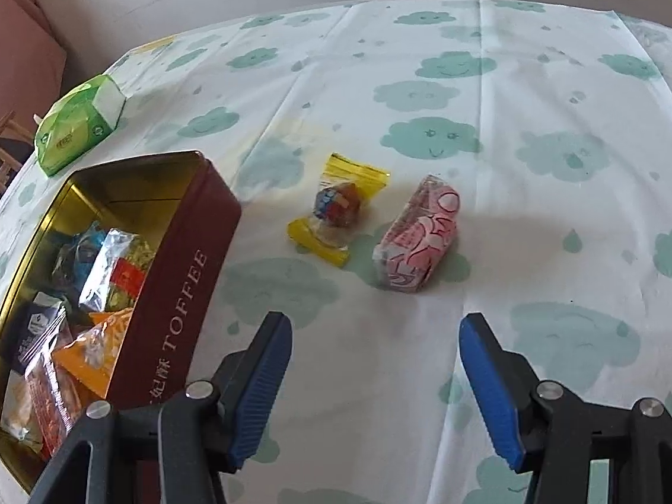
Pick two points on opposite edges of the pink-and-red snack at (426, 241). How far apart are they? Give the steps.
Real size ≈ 2.7 cm
Edge pixels: (395, 220), (444, 254)
Apparent size = sqrt((444 - 395)^2 + (254 - 220)^2) = 60 px
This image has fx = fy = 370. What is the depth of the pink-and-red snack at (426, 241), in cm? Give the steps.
Depth = focal length * real size / apparent size = 370 * 2.7 / 60 = 16.7 cm
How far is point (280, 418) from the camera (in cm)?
15.2
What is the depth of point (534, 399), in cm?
7.0
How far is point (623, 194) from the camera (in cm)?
18.7
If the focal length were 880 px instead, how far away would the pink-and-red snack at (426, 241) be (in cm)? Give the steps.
Depth = focal length * real size / apparent size = 880 * 2.7 / 60 = 39.6 cm
